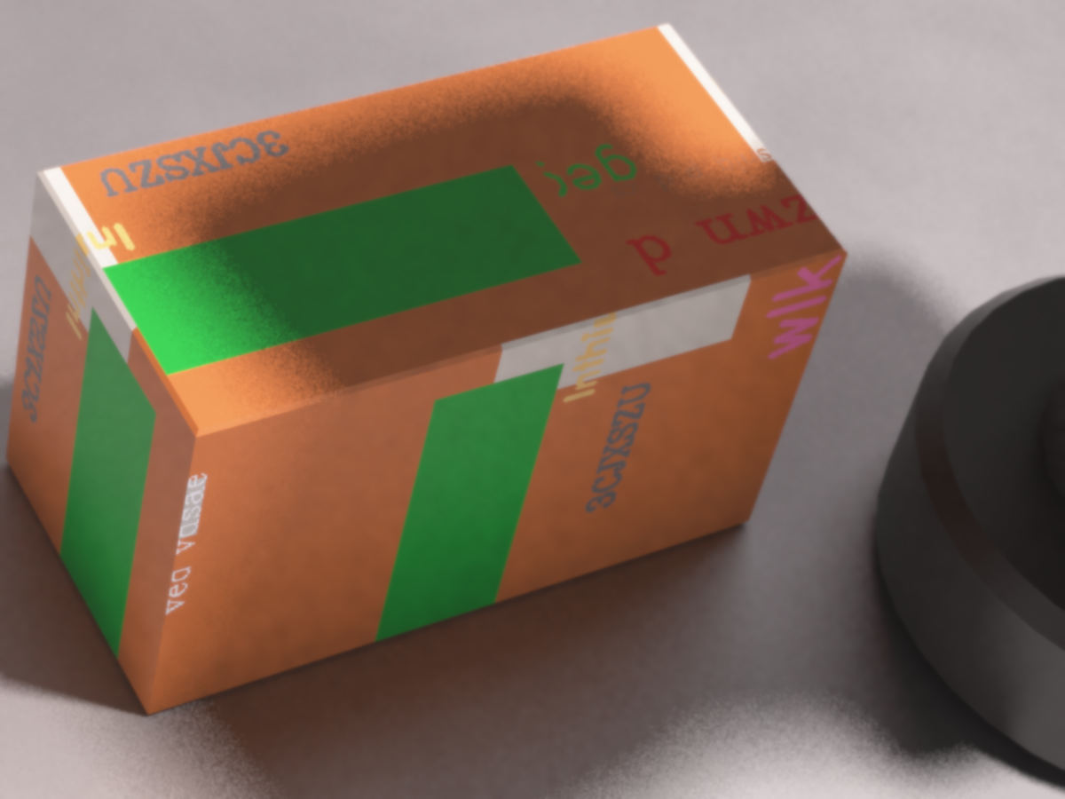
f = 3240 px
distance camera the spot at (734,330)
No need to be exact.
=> Approximately 553 millimetres.
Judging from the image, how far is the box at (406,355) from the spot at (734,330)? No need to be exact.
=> Approximately 66 millimetres.
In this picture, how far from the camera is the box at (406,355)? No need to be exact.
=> Approximately 517 millimetres.
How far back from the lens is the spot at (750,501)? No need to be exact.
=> Approximately 600 millimetres.
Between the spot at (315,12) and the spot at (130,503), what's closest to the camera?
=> The spot at (130,503).
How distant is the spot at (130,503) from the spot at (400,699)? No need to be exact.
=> Approximately 64 millimetres.
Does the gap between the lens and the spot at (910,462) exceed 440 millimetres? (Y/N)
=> Y.
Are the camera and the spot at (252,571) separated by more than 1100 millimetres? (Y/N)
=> N.
